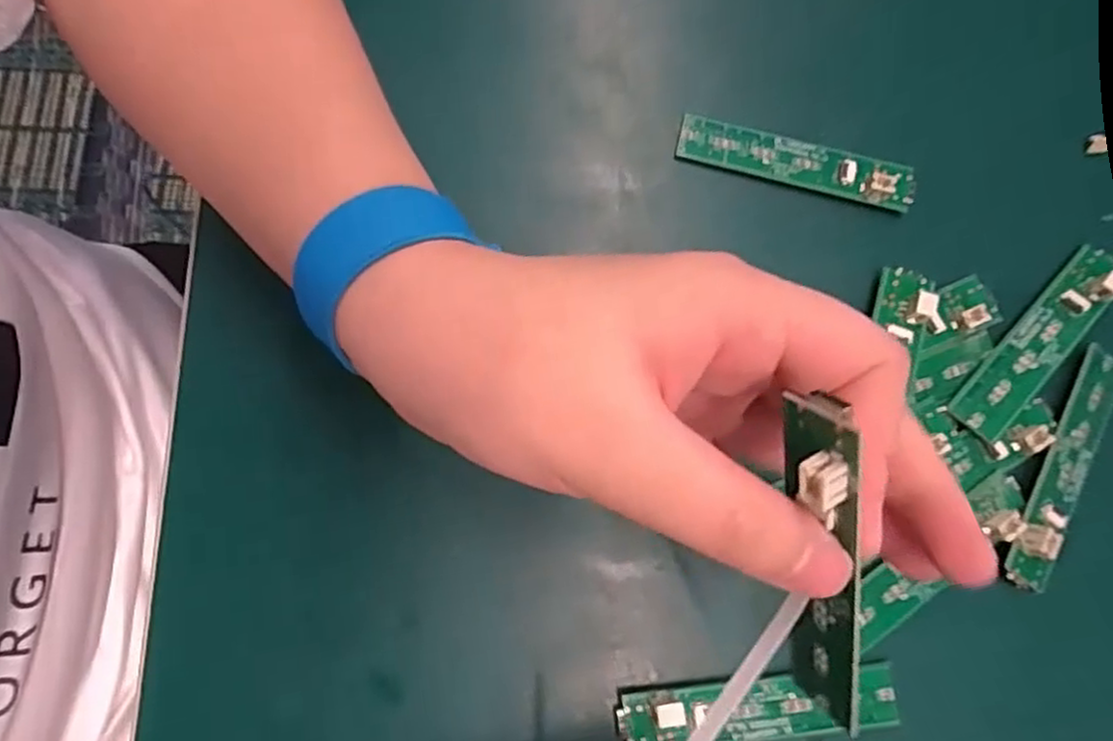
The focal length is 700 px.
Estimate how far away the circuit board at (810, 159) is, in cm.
25.1
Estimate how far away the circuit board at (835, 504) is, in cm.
14.3
